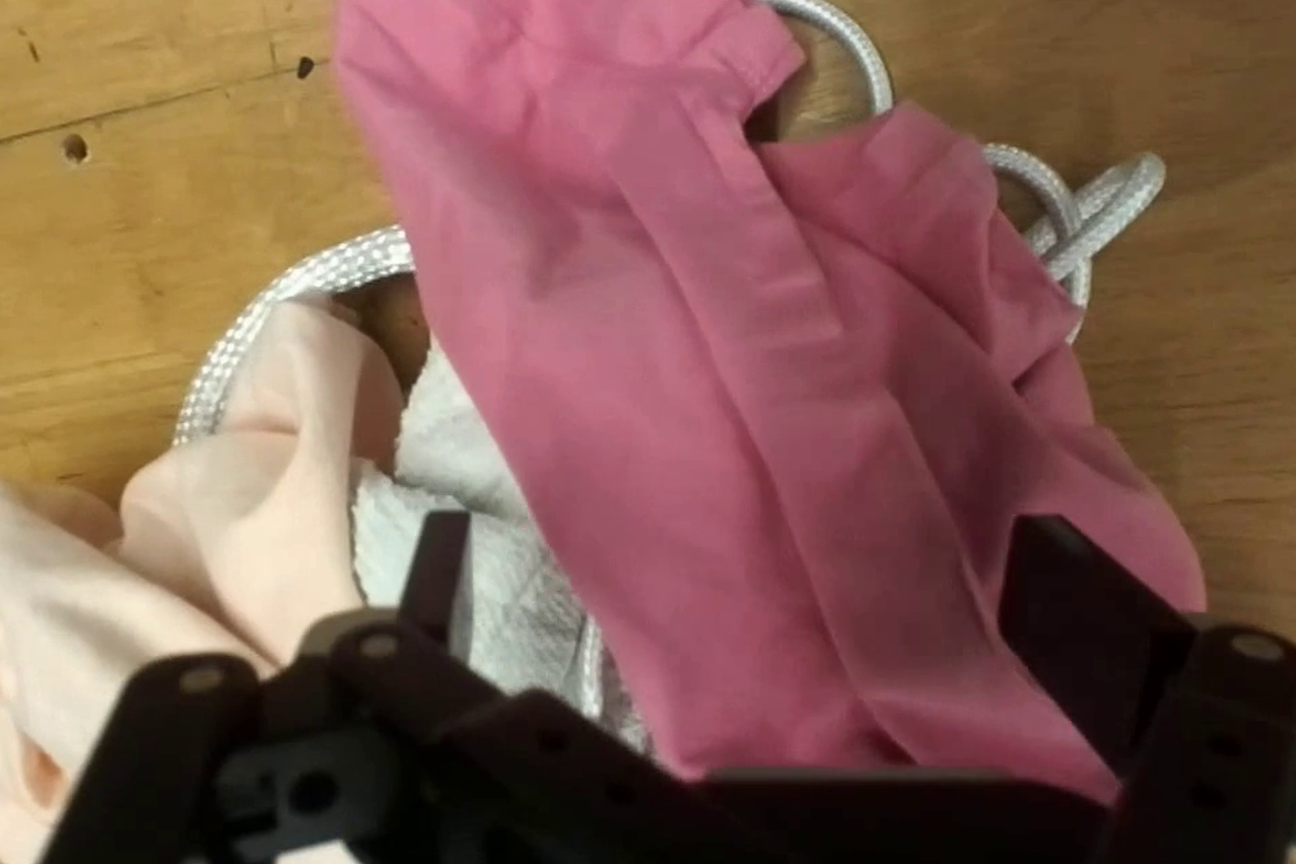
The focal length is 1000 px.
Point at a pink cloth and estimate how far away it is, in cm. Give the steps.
Pixel: (714, 351)
Edges: (515, 472), (1000, 211)
Span in pixels = √((1000 − 515)² + (472 − 211)²) = 551 px
Real span ≈ 11.5 cm
Depth = focal length × real span / span in pixels = 1000 × 11.5 / 551 = 20.9 cm
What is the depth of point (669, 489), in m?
0.192
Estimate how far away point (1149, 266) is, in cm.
23.7
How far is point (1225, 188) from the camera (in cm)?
22.9
